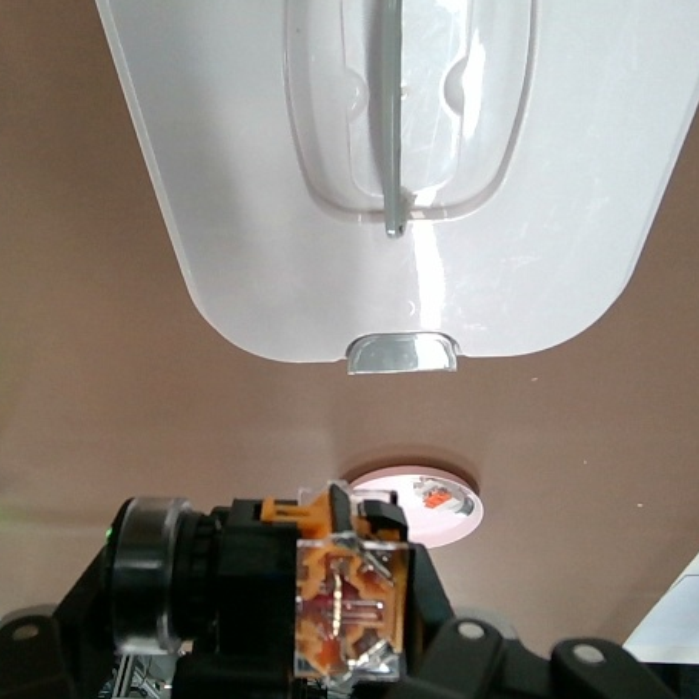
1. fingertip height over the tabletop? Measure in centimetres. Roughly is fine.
33
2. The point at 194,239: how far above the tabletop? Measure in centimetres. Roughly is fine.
15
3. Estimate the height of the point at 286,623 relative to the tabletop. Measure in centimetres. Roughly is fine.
35
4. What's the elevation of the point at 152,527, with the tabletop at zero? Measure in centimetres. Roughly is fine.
34
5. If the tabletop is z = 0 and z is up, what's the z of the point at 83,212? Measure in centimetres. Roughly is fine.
0
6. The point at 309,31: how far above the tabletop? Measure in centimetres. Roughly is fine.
15
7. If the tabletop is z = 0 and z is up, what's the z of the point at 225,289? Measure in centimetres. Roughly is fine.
15
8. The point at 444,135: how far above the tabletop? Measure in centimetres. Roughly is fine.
15
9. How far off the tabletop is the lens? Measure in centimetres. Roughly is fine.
40
